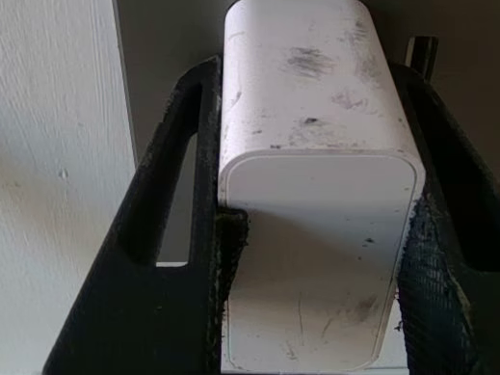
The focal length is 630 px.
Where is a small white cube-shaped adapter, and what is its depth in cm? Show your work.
Location: (321, 174)
Edges: (219, 184), (423, 184)
Size in pixels = 423 - 219 = 204 px
Physical size ~ 2.9 cm
Depth = focal length * physical size / size in pixels = 630 * 2.9 / 204 = 9.0 cm
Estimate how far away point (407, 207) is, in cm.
9.2
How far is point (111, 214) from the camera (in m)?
0.160
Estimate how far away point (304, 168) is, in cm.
8.8
